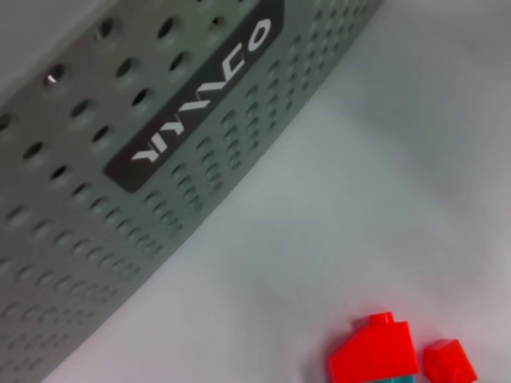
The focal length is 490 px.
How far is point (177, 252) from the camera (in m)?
0.205
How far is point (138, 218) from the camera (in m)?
0.133
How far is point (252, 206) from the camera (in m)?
0.211
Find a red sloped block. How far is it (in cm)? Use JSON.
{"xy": [378, 353], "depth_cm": 18.4}
